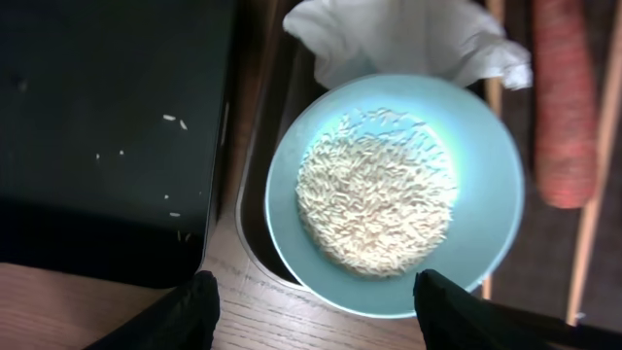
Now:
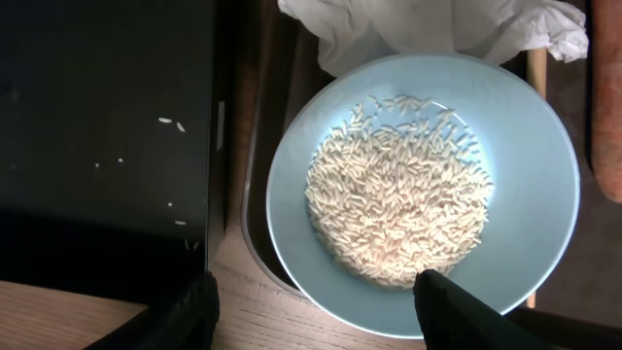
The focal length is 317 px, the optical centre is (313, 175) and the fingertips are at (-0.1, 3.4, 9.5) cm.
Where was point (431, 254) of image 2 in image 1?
[403, 246]
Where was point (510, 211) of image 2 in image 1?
[472, 211]
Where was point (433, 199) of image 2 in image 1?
[407, 199]
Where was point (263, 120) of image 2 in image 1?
[261, 123]
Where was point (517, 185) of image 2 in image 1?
[477, 190]
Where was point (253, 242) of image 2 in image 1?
[245, 235]
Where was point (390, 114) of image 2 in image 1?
[372, 124]
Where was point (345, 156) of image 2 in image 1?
[332, 158]
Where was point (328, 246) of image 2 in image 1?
[314, 237]
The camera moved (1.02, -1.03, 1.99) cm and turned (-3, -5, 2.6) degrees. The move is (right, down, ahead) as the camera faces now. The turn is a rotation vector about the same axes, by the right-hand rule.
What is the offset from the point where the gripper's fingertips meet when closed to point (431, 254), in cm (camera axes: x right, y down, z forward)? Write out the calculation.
Same point in image 1: (403, 246)
Lens distortion: small
With the camera's turn undone = (403, 246) rotated by (3, 5, -2.6) degrees = (435, 226)
Parallax in y = 226 - 254 = -28 px
Pixels from centre = 226 - 175 = 51 px
Depth = (focal length * move down - pixels from centre * move ahead) / parallax = (317 * (-1.03) - 51 * 1.99) / (-28) = (-326.51 - 101.49) / (-28) = -428 / (-28) = 15.3 cm
Right of the camera = (x - centre x) * depth / focal length = (431 - 313) * 15.3 / 317 = 5.7 cm
Down from the camera = (y - centre y) * depth / focal length = (254 - 175) * 15.3 / 317 = 3.8 cm
Offset = (right, down, depth) - fingertips = (5.7, 3.8, 15.3) - (-0.1, 3.4, 9.5) = (5.8, 0.4, 5.8) cm
Between the fingers? no
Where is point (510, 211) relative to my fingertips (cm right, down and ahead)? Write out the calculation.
Same point in image 1: (472, 211)
Lens distortion: small
With the camera's turn undone = (472, 211) rotated by (3, 5, -2.6) degrees = (509, 187)
Parallax in y = 187 - 211 = -24 px
Pixels from centre = 187 - 175 = 12 px
Depth = (focal length * move down - pixels from centre * move ahead) / parallax = (317 * (-1.03) - 12 * 1.99) / (-24) = (-326.51 - 23.88) / (-24) = -350.39 / (-24) = 14.6 cm
Right of the camera = (x - centre x) * depth / focal length = (510 - 313) * 14.6 / 317 = 9.1 cm
Down from the camera = (y - centre y) * depth / focal length = (211 - 175) * 14.6 / 317 = 1.7 cm
Offset = (right, down, depth) - fingertips = (9.1, 1.7, 14.6) - (-0.1, 3.4, 9.5) = (9.2, -1.7, 5.1) cm
Between the fingers? no
